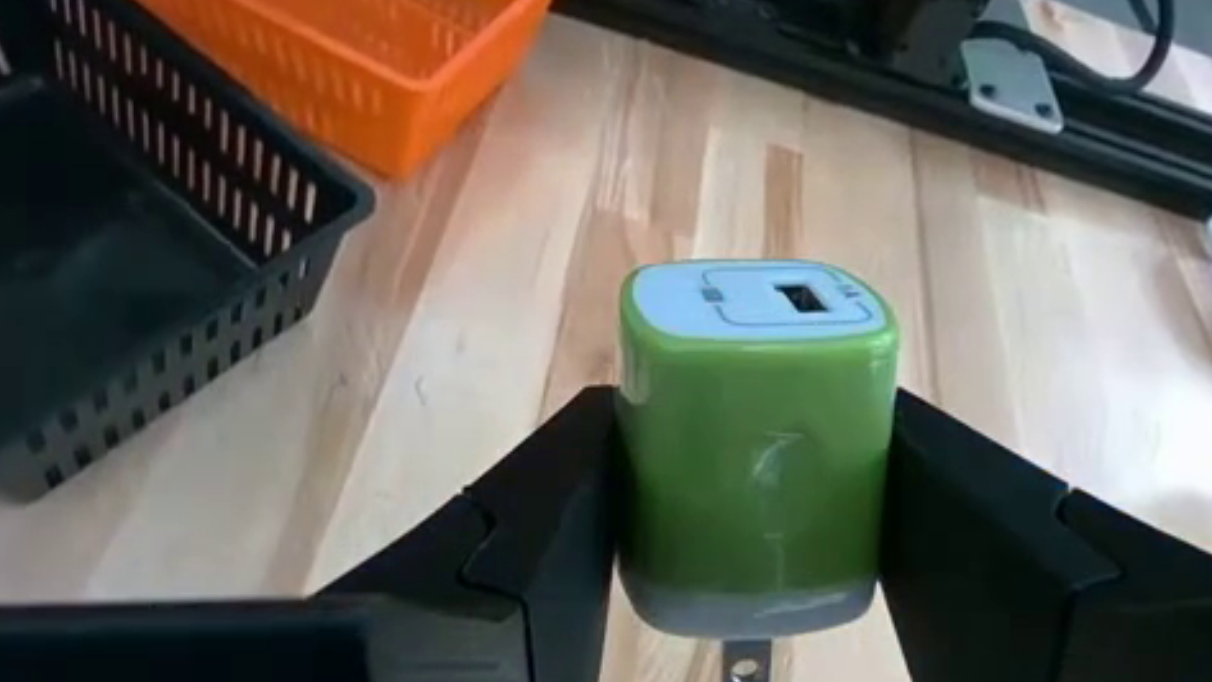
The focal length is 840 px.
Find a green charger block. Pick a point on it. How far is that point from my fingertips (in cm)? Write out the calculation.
Where the fingertips would meet: pixel (758, 431), depth: about 10.9 cm
Green charger block: pixel (759, 342), depth: about 8.1 cm
Ahead = object depth - fingertip depth = 8.1 - 10.9 = -2.8 cm
Right of the fingertips: about -0.3 cm
Down from the fingertips: about -1.3 cm
Straight-line distance = sqrt(ahead^2 + right^2 + down^2) = sqrt((-2.8)^2 + (-0.3)^2 + (-1.3)^2) = 3.1 cm
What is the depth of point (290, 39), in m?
0.248
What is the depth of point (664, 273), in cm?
9.8
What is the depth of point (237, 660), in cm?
3.5
